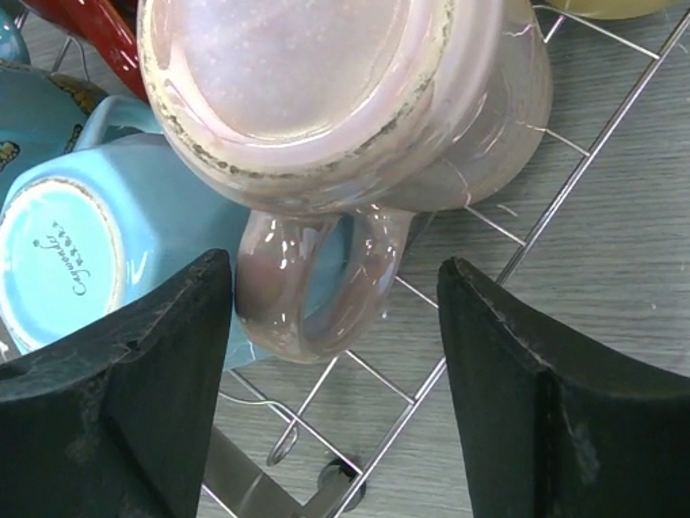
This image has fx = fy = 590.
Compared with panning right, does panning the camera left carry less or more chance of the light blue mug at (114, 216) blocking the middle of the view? more
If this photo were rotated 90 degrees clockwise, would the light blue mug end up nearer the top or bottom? top
